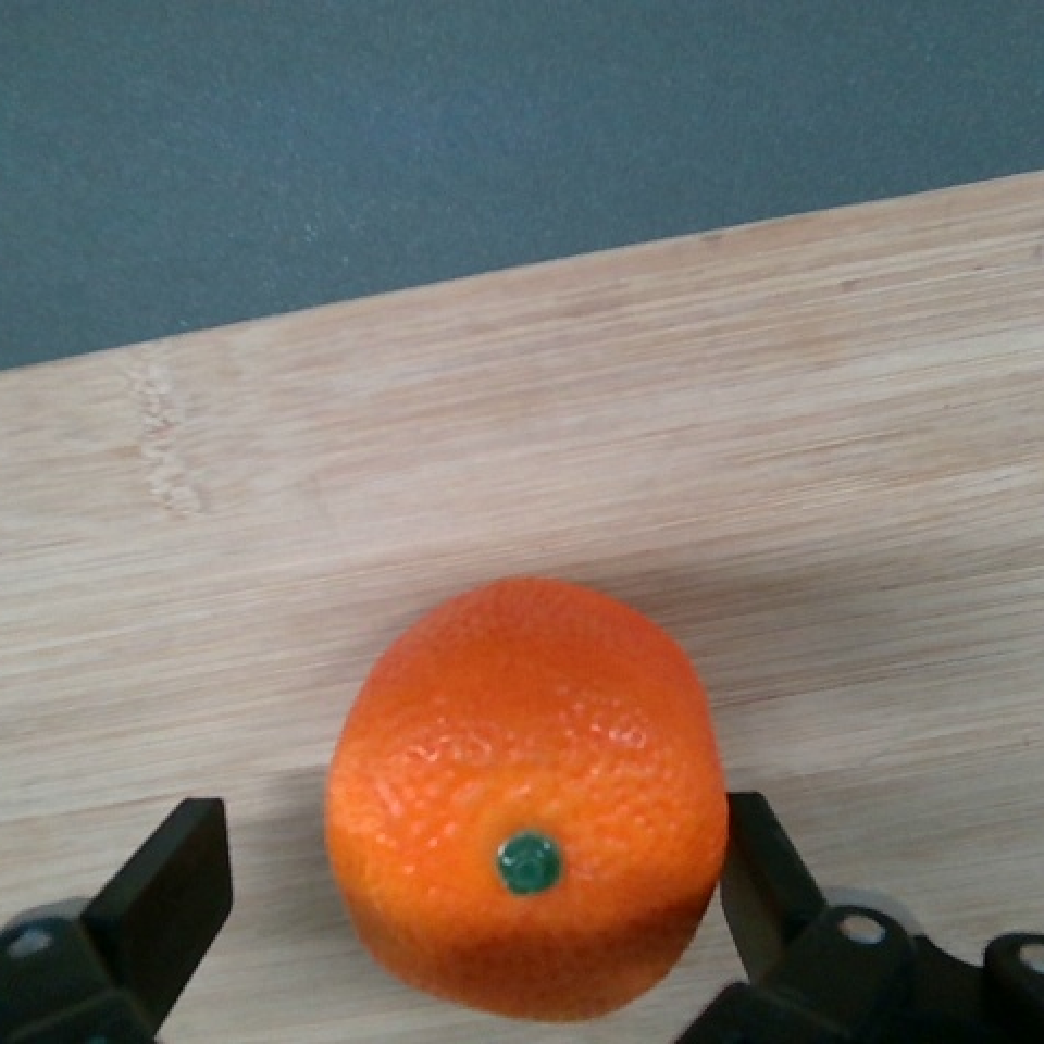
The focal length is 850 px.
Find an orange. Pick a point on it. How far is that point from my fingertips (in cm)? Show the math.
Where the fingertips would meet: pixel (477, 849), depth ≈ 16.4 cm
Orange: pixel (527, 794), depth ≈ 11.1 cm
Ahead = object depth - fingertip depth = 11.1 - 16.4 = -5.3 cm
Right of the fingertips ≈ 1.0 cm
Down from the fingertips ≈ -2.7 cm
Distance = √(ahead² + right² + down²) = √((-5.3)² + 1.0² + (-2.7)²) = 6.0 cm
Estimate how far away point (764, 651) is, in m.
0.168
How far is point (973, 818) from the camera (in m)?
0.173
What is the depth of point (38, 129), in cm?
17.0
